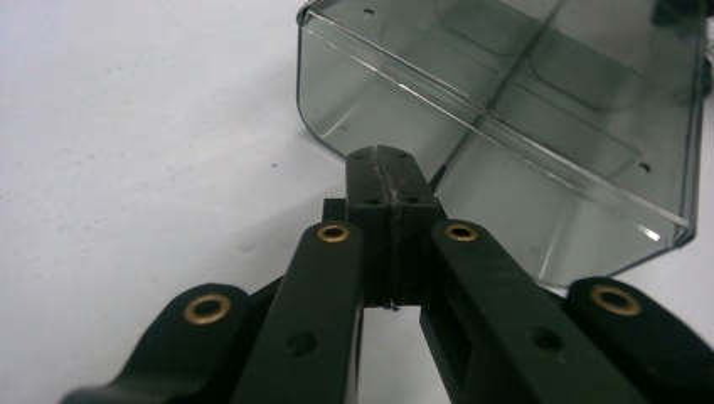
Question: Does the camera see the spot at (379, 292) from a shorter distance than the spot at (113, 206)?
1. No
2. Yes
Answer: 2.

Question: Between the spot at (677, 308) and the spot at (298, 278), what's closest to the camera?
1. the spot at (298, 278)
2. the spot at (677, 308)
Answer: 1.

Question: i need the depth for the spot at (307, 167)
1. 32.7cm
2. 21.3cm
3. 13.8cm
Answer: 3.

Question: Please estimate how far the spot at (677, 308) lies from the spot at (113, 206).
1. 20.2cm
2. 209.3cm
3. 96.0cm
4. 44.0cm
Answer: 1.

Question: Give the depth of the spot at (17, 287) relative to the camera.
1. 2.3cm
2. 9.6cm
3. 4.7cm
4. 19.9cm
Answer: 2.

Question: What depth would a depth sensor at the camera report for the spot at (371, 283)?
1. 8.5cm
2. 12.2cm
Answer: 1.

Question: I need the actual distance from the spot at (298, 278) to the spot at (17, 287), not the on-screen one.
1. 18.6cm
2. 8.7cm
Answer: 2.

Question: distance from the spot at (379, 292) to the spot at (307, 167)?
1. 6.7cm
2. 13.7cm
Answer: 1.

